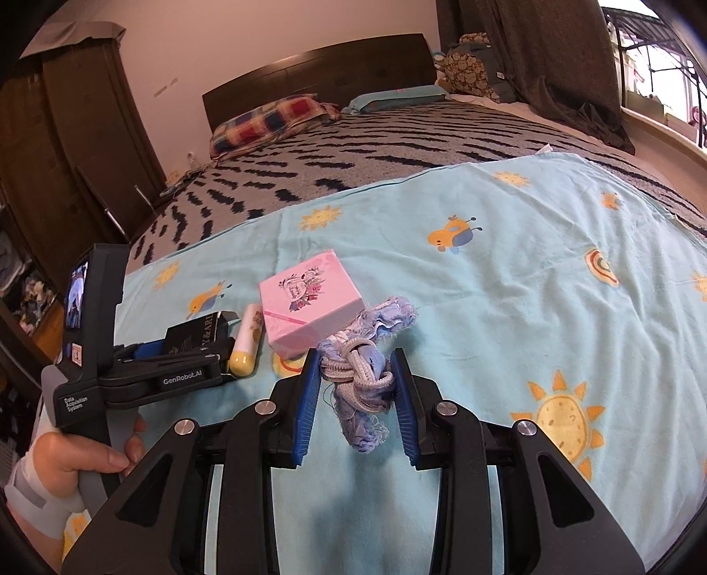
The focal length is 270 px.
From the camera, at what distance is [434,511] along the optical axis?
9.3 cm

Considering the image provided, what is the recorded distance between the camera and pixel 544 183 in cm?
30.1

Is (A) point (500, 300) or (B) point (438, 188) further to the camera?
(B) point (438, 188)

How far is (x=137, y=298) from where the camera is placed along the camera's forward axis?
36.7 cm

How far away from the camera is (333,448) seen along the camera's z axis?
137mm

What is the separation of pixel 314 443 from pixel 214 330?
0.136 metres

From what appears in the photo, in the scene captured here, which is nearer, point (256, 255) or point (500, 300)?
point (500, 300)

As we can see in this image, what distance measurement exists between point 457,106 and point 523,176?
0.947 metres

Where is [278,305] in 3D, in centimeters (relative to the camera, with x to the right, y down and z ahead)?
(-5.8, 1.1, 20.7)

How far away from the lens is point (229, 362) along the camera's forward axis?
0.195m

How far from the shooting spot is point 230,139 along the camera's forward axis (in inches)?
44.24

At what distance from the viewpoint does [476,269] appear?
0.212m

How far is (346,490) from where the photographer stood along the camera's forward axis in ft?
0.378

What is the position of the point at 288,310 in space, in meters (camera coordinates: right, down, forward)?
(-0.048, 0.015, 0.199)

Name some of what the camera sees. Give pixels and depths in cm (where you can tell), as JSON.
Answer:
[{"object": "dark wardrobe", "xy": [66, 155]}, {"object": "grey zigzag blanket", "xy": [376, 146], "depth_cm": 59.6}, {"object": "yellow cap", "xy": [241, 362], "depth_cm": 19.3}, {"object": "pink printed box", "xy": [309, 305], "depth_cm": 19.7}]

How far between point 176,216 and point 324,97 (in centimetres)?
118.7

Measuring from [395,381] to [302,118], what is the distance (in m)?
1.358

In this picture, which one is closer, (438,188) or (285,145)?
(438,188)
